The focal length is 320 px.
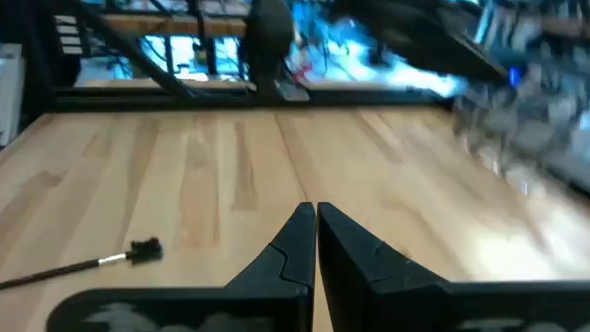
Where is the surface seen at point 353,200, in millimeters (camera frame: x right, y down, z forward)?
(68, 40, 377)

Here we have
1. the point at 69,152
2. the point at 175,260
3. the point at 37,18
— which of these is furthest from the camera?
the point at 37,18

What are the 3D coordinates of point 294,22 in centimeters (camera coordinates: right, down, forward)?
(-0.2, -24.4, 55.1)

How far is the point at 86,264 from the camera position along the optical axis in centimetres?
26.6

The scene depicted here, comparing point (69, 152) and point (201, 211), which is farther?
point (69, 152)

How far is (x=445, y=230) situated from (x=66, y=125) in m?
0.538

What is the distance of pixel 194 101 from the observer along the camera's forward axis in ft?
1.832

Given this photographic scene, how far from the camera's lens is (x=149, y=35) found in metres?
1.375

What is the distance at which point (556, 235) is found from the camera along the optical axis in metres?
0.351

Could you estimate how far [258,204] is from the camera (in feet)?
1.172

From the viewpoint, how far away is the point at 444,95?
669 millimetres

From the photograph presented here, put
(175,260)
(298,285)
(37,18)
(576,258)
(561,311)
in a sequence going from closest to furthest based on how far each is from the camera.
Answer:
(561,311) < (298,285) < (175,260) < (576,258) < (37,18)

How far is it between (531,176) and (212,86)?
0.549m

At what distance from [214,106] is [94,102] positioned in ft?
0.631

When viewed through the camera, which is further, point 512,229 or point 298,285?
point 512,229

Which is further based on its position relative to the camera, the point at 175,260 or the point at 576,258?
the point at 576,258

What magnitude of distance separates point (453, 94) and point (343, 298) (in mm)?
681

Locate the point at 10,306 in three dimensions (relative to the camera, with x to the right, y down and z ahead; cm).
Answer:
(-20.6, 10.2, 23.1)

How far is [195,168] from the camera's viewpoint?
0.409m

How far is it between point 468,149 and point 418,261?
0.925 feet

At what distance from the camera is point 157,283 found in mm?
260

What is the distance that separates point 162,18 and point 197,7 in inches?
7.93

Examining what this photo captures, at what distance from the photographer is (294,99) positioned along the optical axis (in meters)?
0.594
